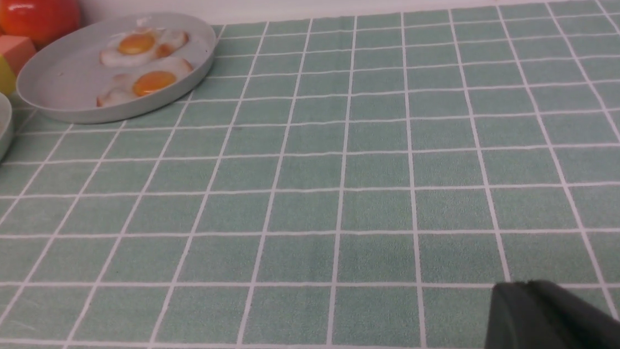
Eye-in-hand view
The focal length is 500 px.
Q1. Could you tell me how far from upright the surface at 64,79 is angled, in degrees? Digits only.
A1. 85

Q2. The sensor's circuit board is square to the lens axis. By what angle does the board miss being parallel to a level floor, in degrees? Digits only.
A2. 49

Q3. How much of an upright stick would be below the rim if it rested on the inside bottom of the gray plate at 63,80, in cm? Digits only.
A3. 1.5

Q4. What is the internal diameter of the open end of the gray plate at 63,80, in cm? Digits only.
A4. 17.5

